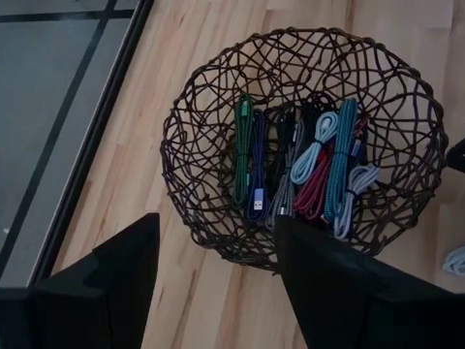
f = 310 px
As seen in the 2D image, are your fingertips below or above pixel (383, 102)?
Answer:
below
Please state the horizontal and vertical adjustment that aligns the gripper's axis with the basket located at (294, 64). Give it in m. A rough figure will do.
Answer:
0.14 m to the right; 0.05 m up
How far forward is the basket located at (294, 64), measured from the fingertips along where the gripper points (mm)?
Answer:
420 mm
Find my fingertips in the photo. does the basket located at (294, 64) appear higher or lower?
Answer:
higher
